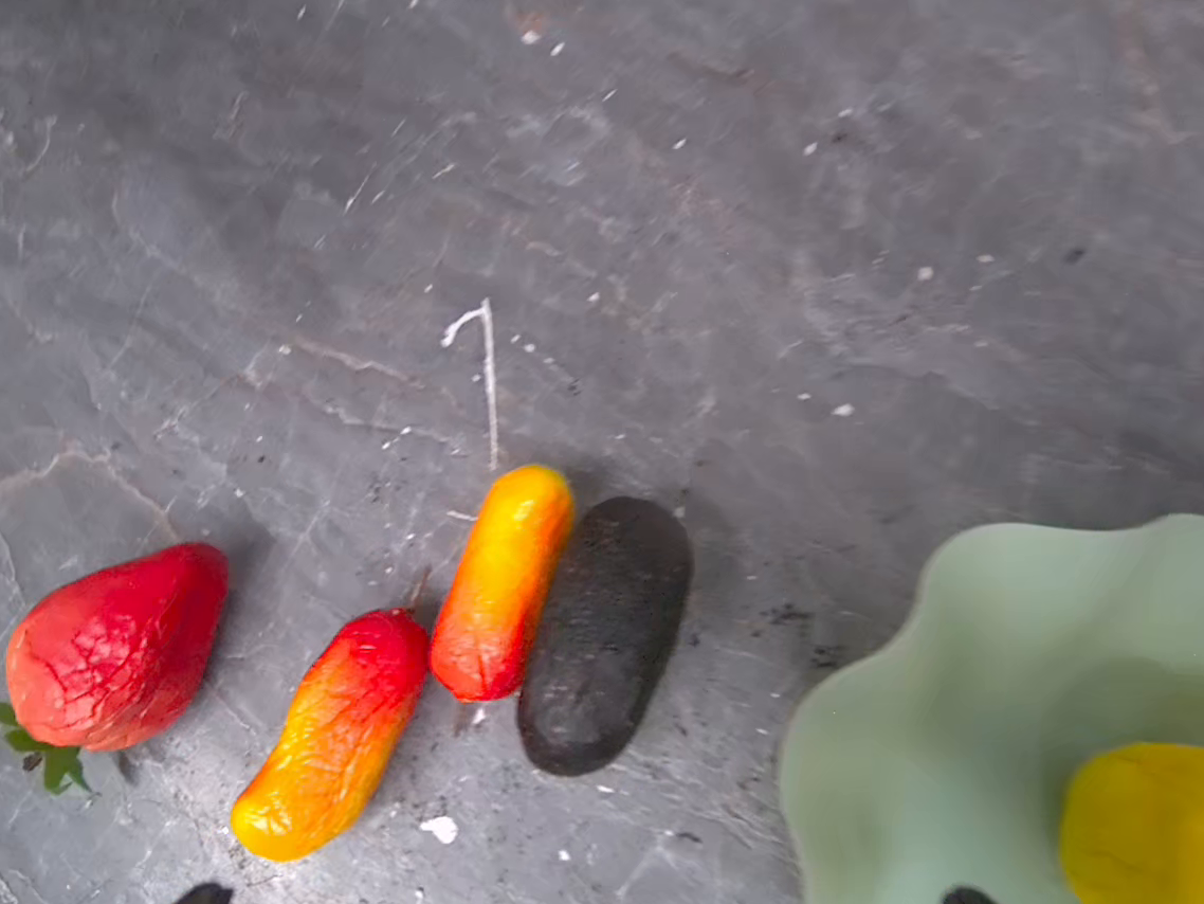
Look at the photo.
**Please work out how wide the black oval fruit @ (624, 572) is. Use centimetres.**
4.3

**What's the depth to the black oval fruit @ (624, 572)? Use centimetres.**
23.5

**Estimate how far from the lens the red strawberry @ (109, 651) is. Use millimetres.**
229

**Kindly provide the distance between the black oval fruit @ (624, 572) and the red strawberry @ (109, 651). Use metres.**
0.167

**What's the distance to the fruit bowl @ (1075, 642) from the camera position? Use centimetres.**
23.8

